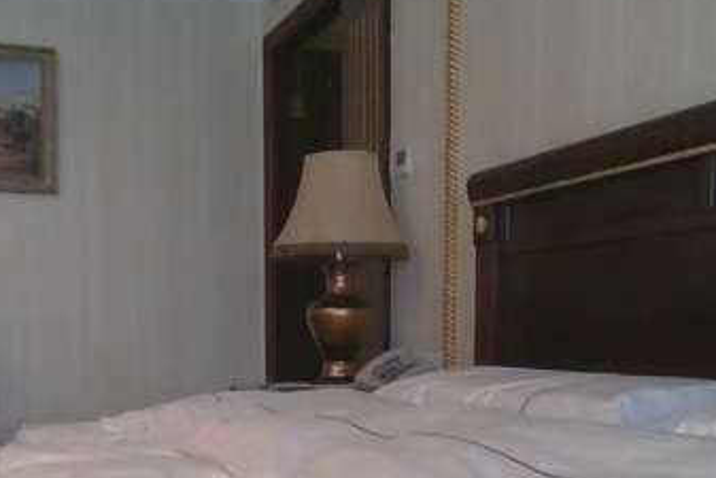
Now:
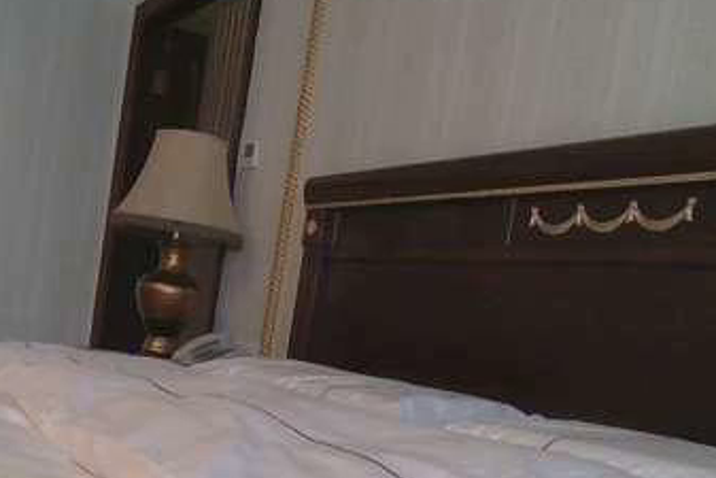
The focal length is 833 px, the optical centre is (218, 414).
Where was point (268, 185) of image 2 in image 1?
[427, 189]
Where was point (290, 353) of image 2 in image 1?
[477, 359]
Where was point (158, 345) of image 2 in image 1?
[337, 369]
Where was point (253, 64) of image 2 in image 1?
[392, 70]
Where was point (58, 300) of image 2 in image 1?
[229, 338]
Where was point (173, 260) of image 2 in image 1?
[340, 282]
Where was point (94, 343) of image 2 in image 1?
[271, 376]
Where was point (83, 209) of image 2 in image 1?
[241, 245]
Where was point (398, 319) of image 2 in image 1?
[593, 307]
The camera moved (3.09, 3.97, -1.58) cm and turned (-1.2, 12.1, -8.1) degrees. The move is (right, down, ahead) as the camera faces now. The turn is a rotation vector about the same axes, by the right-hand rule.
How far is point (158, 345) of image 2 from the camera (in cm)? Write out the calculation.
Same point in image 1: (337, 369)
Lens distortion: small
Without the rotation = (337, 369) rotated by (1.2, -12.1, 8.1) degrees = (167, 357)
Disparity in y = 357 − 345 = 12 px
Pixels from centre = 357 − 414 = -57 px
Depth = (focal length × move down − pixels from centre × move ahead) ÷ disparity = (833 × 3.97 − (-57) × (-1.58)) ÷ 12 = (3307.01 − 90.06) ÷ 12 = 3216.95 ÷ 12 = 268.1 cm
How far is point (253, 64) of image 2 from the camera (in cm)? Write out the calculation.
Same point in image 1: (392, 70)
Lens distortion: small
Without the rotation = (392, 70) rotated by (1.2, -12.1, 8.1) degrees = (262, 74)
Disparity in y = 74 − 64 = 10 px
Pixels from centre = 74 − 414 = -340 px
Depth = (focal length × move down − pixels from centre × move ahead) ÷ disparity = (833 × 3.97 − (-340) × (-1.58)) ÷ 10 = (3307.01 − 537.2) ÷ 10 = 2769.81 ÷ 10 = 277.0 cm
